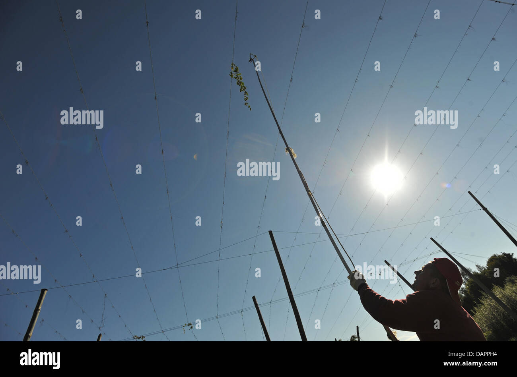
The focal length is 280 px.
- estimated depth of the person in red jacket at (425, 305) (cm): 127
